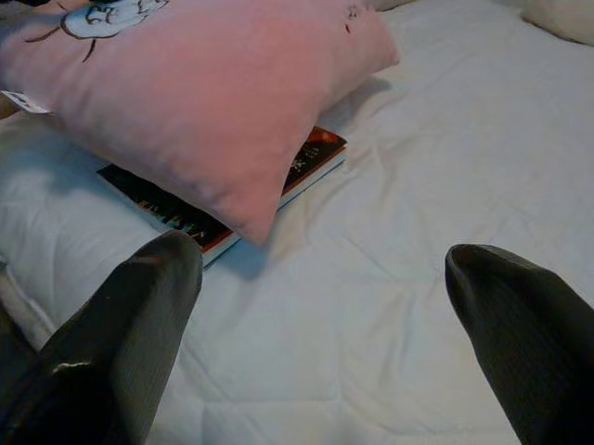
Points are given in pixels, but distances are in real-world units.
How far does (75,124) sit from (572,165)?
0.55m

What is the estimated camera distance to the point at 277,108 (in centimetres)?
27.6

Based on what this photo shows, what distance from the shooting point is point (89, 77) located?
26.7 cm

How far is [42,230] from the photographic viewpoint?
333 mm

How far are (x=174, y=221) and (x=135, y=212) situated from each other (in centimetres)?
4.8

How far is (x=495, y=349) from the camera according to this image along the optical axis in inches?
3.20

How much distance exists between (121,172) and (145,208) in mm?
56

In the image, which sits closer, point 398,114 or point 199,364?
point 199,364

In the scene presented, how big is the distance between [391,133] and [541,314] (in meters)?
0.43

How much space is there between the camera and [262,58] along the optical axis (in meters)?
0.28

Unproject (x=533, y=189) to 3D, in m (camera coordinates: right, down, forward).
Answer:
(0.269, -0.036, 0.421)

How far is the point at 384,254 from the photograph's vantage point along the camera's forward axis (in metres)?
0.33

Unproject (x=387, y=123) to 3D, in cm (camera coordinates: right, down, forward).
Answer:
(12.1, -12.8, 49.1)

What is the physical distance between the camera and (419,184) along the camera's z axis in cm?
40.4

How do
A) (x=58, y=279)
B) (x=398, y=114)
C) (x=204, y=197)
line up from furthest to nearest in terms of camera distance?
(x=398, y=114)
(x=58, y=279)
(x=204, y=197)

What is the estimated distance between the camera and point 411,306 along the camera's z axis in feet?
0.96

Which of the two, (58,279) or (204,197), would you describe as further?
(58,279)

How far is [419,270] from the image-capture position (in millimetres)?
318

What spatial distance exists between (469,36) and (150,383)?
3.065 feet

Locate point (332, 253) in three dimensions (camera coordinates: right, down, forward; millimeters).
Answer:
(32, 28, 321)

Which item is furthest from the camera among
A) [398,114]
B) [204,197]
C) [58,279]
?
[398,114]

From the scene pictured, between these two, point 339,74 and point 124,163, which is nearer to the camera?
point 124,163

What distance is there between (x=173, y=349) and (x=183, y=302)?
12mm
